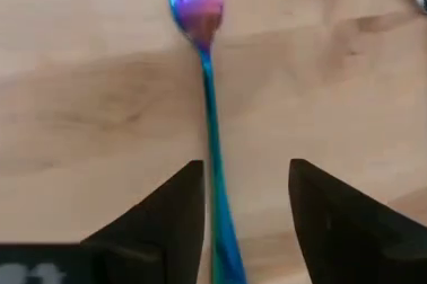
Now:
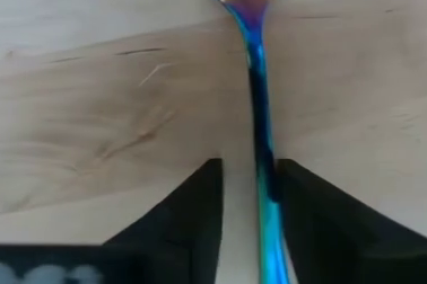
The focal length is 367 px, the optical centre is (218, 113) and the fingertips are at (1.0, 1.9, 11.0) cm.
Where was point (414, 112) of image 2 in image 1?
[292, 104]
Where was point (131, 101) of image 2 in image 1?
[122, 95]
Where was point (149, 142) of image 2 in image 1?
[136, 121]
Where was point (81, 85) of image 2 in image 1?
[93, 84]
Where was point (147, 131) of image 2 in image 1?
[133, 114]
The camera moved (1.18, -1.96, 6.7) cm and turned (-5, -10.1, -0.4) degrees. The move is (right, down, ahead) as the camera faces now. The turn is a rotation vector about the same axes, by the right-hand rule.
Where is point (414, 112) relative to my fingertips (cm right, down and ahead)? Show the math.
In image 1: (292, 104)
Lens distortion: small
Corrected for the turn = (292, 104) rotated by (5, 10.1, 0.4) degrees = (363, 71)
Parallax in x = 363 - 414 = -51 px
Pixels from centre = 363 - 218 = 145 px
Depth = (focal length · move right - pixels from centre · move ahead) / parallax = (367 · 1.18 - 145 · 6.7) / (-51) = (433.06 - 971.5) / (-51) = -538.44 / (-51) = 10.6 cm
Right of the camera = (x - centre x) · depth / focal length = (414 - 218) · 10.6 / 367 = 5.7 cm
Down from the camera = (y - centre y) · depth / focal length = (112 - 113) · 10.6 / 367 = 0.0 cm
From the fingertips = (right, down, depth) - fingertips = (5.7, 0.0, 10.6) - (1.0, 1.9, 11.0) = (4.7, -1.9, -0.4) cm
Would the fingertips close on that exact spot? no
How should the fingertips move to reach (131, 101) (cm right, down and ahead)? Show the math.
In image 1: (122, 95)
Lens distortion: small
Corrected for the turn = (122, 95) rotated by (5, 10.1, 0.4) degrees = (189, 63)
Parallax in x = 189 - 131 = 58 px
Pixels from centre = 189 - 218 = -29 px
Depth = (focal length · move right - pixels from centre · move ahead) / parallax = (367 · 1.18 - (-29) · 6.7) / 58 = (433.06 - (-194.3)) / 58 = 627.36 / 58 = 10.8 cm
Right of the camera = (x - centre x) · depth / focal length = (131 - 218) · 10.8 / 367 = -2.6 cm
Down from the camera = (y - centre y) · depth / focal length = (101 - 113) · 10.8 / 367 = -0.4 cm
From the fingertips = (right, down, depth) - fingertips = (-2.6, -0.4, 10.8) - (1.0, 1.9, 11.0) = (-3.6, -2.3, -0.2) cm
Would the fingertips close on that exact spot? no
